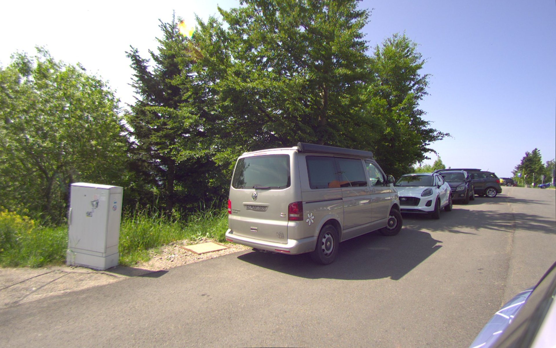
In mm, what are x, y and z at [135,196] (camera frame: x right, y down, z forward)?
(-6291, 1143, 13051)

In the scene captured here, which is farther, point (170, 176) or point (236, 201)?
point (170, 176)

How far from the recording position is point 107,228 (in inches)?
470

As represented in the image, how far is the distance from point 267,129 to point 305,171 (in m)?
5.05

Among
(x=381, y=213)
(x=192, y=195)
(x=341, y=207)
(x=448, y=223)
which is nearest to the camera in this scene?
(x=341, y=207)

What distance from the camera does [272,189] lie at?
4.67m

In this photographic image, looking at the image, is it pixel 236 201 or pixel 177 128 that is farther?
pixel 177 128

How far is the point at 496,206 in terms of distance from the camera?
1230cm

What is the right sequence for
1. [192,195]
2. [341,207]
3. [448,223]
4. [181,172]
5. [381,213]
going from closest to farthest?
[341,207] < [381,213] < [448,223] < [192,195] < [181,172]

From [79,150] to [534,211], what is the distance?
15.8 m

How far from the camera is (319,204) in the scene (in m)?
4.70

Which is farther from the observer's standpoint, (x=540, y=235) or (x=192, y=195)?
(x=192, y=195)

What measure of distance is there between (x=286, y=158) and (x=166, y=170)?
9.86 m

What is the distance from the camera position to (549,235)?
665cm

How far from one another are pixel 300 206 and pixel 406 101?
13.3m

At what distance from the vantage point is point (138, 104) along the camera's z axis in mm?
11100

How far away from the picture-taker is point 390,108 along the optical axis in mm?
17847

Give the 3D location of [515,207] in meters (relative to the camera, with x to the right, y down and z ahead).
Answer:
(9.79, 1.45, 11.67)

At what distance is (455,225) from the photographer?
320 inches

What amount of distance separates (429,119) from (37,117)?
58.6ft

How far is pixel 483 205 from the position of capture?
1298 cm

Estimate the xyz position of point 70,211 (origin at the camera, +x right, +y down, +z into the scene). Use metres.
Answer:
(-3.33, 0.64, 4.70)

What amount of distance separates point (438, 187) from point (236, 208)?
25.6 ft
